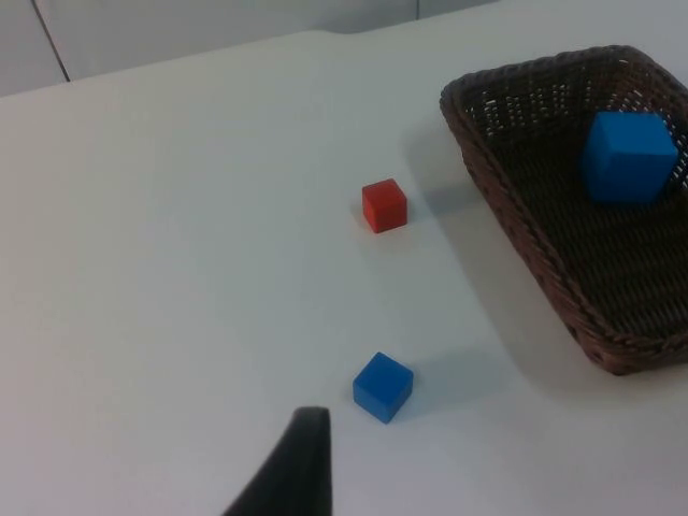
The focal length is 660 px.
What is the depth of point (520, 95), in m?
0.565
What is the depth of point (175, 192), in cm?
58.5
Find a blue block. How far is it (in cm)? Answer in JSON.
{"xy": [383, 386], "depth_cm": 41.8}
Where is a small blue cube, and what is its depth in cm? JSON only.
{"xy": [629, 158], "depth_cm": 48.8}
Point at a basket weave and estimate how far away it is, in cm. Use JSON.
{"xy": [607, 263], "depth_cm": 49.4}
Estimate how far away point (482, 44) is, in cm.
71.0
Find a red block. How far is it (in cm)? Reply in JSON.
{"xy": [383, 198], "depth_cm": 52.5}
